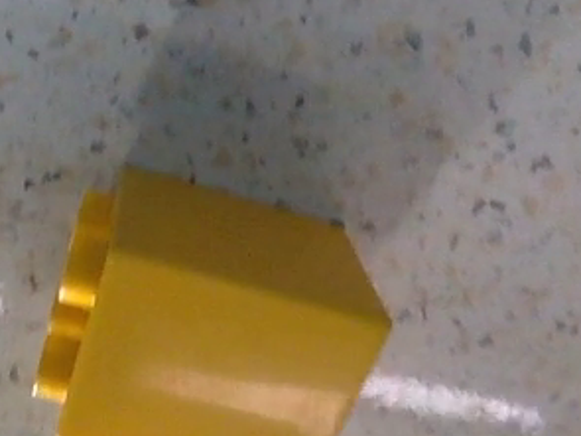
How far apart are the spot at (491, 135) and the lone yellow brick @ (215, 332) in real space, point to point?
approx 2.3 inches
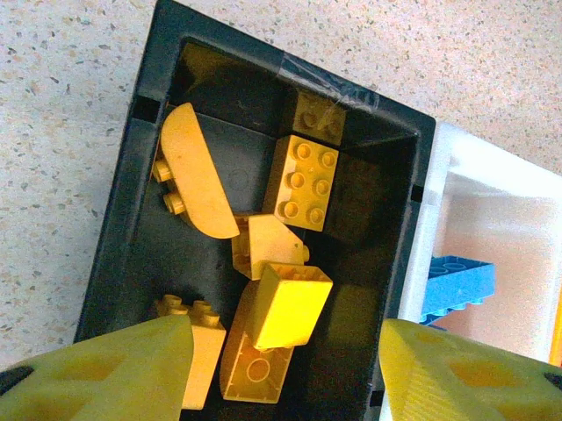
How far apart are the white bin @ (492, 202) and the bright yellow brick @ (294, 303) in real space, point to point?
approx 6.4 inches
